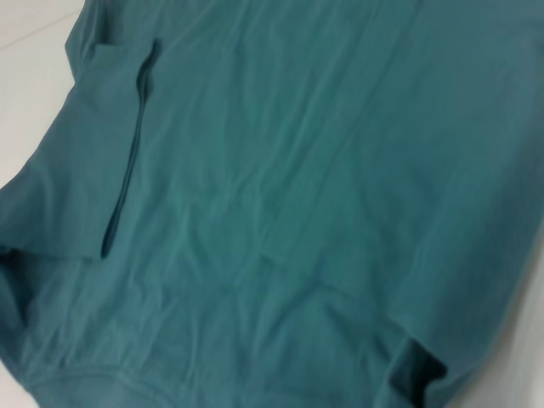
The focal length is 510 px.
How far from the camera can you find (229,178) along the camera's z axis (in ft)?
1.062

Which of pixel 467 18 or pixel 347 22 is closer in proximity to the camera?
pixel 467 18

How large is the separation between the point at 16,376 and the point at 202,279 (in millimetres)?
183

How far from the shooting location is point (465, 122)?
237mm

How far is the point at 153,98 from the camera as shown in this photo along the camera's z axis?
1.344ft

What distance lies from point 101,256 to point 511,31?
0.299 m

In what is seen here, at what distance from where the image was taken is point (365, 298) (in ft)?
0.787

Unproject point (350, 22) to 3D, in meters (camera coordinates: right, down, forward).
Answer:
(0.044, -0.108, 0.305)

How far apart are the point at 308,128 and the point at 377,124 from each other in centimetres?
4.5

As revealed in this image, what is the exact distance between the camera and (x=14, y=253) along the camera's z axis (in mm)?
459

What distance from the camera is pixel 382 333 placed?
233 mm

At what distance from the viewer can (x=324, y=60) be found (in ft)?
1.009

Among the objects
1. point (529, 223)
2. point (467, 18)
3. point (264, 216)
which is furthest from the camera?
point (264, 216)

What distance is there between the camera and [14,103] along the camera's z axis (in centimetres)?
60.4

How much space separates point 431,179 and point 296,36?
0.147 meters

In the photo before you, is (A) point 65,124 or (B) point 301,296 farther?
(A) point 65,124

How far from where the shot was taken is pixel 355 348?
23.7 centimetres

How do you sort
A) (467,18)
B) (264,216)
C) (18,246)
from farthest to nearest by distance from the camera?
(18,246)
(264,216)
(467,18)

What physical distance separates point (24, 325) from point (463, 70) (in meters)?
0.363

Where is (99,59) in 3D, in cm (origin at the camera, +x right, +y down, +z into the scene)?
(-16.4, -13.6, 48.0)

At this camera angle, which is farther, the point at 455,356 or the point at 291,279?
the point at 291,279

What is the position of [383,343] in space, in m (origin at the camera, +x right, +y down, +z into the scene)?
(0.048, 0.061, 0.231)

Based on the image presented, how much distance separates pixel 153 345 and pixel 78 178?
18.7 cm
